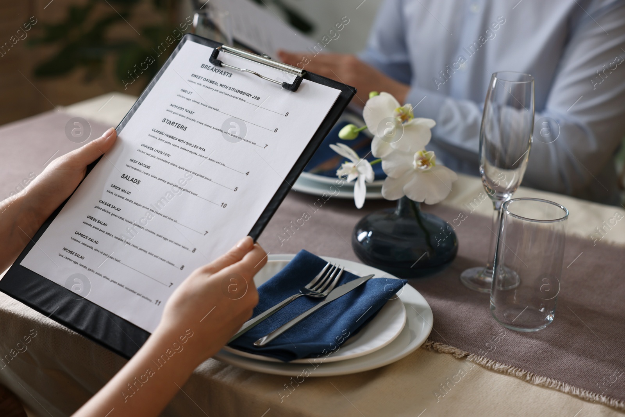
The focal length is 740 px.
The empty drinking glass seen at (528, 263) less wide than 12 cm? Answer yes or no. yes
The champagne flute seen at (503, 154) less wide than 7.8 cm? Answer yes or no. yes
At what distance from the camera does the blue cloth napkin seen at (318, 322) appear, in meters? Looks like 0.718 m.
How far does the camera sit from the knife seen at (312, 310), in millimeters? Approximately 723 mm.
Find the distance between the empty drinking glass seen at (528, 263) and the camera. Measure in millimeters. 734 mm from the camera.
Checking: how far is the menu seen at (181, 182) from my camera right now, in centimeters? Around 71.3 cm.
